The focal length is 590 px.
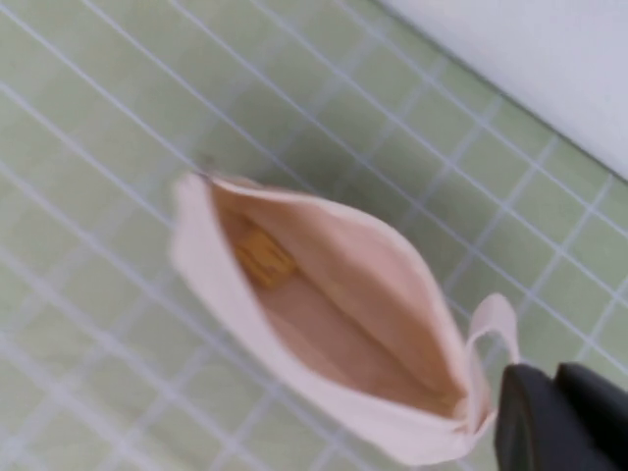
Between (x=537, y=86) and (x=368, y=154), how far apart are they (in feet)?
0.435

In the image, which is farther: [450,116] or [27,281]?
[450,116]

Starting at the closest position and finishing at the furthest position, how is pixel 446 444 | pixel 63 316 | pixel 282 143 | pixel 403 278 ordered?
1. pixel 446 444
2. pixel 403 278
3. pixel 63 316
4. pixel 282 143

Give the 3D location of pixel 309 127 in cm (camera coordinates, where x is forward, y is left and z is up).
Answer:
(41.6, 0.2, 8.5)

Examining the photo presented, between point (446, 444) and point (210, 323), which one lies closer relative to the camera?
point (446, 444)

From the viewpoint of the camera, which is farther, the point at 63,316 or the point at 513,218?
the point at 513,218

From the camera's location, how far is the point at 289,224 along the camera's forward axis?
36.5 centimetres

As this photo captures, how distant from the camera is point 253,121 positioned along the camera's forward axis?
1.351 feet

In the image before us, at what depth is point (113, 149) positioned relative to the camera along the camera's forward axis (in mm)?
393

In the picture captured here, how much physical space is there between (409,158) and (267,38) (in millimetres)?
133

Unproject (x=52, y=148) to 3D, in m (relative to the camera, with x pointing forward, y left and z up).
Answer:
(0.388, 0.168, 0.065)

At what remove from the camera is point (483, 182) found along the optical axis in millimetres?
425

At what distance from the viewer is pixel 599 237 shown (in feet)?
1.398

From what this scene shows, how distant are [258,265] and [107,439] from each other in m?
0.135

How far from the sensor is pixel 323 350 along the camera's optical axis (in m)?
0.366

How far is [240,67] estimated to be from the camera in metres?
0.420

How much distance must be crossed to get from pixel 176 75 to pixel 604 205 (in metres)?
0.317

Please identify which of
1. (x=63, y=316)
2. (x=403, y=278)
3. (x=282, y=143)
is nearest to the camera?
(x=403, y=278)

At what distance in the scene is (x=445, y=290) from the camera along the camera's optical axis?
0.404 meters

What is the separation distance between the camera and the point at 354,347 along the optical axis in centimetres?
36.9

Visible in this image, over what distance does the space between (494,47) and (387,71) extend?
7.7 cm

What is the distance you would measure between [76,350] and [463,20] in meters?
0.340

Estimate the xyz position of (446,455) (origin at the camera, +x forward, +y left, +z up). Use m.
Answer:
(0.296, -0.067, -0.102)
